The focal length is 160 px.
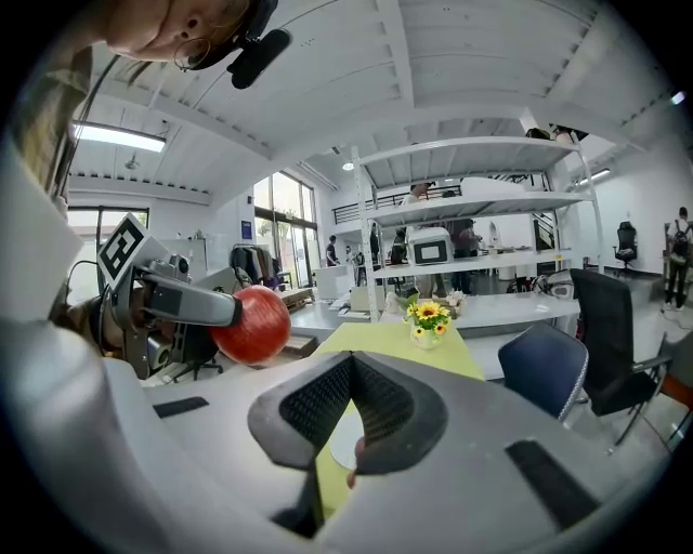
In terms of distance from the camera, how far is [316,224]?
6788 millimetres

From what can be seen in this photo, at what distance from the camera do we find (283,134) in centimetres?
171.1

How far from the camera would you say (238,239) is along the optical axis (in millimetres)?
3393

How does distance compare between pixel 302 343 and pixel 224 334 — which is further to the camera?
pixel 302 343

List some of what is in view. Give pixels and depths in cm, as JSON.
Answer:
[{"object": "apple", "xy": [251, 324], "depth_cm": 12.5}]

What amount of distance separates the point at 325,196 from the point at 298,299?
5236 millimetres

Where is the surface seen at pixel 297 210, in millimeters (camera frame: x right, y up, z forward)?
(-2058, 2428, 5950)

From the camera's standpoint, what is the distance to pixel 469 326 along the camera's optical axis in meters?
0.93

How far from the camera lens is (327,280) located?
3829 mm

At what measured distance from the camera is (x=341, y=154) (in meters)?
5.16

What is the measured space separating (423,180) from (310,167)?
542.1 cm

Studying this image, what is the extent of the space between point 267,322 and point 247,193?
483.8 centimetres

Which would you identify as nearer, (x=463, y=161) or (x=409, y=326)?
(x=409, y=326)

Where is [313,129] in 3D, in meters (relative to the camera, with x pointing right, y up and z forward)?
(-0.487, 1.893, 1.720)

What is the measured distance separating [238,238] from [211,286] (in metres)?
1.58

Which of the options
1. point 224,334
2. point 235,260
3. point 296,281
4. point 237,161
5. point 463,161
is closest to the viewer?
point 224,334

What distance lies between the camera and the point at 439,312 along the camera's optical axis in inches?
21.40

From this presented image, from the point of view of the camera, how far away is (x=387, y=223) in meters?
1.47
